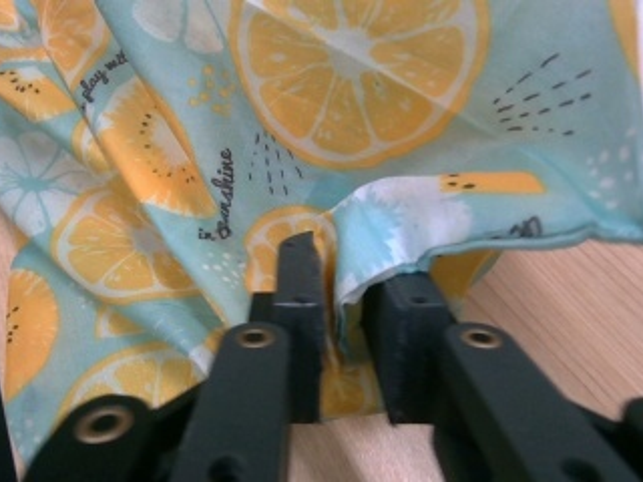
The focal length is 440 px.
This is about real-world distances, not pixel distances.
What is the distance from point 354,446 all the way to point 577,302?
8.9 cm

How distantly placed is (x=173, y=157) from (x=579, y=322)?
14.2cm

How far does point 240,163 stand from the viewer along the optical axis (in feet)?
0.44

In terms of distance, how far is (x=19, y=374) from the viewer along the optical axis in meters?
0.11

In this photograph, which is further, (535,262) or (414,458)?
(535,262)

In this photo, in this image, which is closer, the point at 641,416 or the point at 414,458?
the point at 641,416

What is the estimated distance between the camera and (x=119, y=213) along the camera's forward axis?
5.52 inches

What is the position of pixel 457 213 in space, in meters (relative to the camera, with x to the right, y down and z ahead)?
(0.026, -0.005, 0.084)

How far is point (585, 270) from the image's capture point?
156mm

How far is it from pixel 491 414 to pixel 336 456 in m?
0.08

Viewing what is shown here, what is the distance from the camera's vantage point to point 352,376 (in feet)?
0.32

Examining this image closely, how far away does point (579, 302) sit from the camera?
0.489 feet

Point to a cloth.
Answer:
[330, 83]

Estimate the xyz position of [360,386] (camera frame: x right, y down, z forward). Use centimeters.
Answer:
(0.9, 3.3, 9.8)

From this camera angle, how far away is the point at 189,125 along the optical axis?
0.434 ft

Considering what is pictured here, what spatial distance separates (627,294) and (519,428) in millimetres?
129

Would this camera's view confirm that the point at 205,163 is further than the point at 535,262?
No

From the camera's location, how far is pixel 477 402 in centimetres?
5.8
